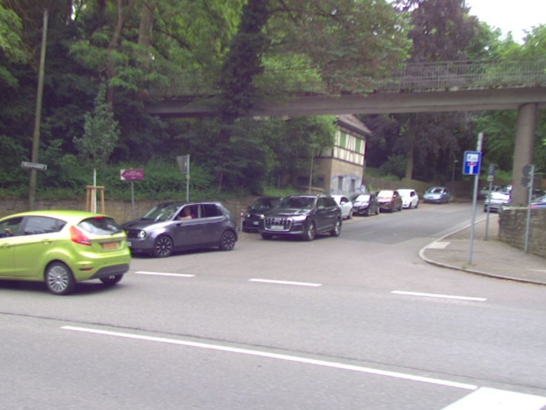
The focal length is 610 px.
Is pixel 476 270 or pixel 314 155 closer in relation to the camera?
pixel 476 270

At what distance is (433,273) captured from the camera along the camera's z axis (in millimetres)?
15674

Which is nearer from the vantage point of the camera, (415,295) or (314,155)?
(415,295)

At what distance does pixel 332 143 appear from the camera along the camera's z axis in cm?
4035

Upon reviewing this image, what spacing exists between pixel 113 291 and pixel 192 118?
79.6 feet

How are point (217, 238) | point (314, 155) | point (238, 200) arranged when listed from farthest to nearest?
1. point (314, 155)
2. point (238, 200)
3. point (217, 238)

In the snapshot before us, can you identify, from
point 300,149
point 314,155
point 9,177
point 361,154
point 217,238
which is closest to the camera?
point 217,238

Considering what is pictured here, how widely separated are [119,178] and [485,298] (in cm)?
1806

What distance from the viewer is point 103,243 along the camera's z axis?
987 centimetres

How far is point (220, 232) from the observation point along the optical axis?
59.0 ft

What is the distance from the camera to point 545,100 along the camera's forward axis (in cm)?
3144

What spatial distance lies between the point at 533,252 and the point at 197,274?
13.2 metres

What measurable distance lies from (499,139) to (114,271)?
56369 mm

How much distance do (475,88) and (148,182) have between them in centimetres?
1643

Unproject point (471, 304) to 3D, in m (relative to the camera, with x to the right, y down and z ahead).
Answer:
(2.95, 1.46, 9.58)

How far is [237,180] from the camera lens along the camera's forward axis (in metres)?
34.8

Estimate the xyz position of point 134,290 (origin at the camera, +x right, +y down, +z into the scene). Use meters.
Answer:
(-2.54, 1.53, 10.92)

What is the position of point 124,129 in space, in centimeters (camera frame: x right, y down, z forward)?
(-676, -338, 2719)

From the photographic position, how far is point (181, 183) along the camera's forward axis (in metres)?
26.6

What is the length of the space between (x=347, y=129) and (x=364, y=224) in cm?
1397

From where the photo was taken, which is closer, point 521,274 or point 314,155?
point 521,274

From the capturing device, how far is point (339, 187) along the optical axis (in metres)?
46.6

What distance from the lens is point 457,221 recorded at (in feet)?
132
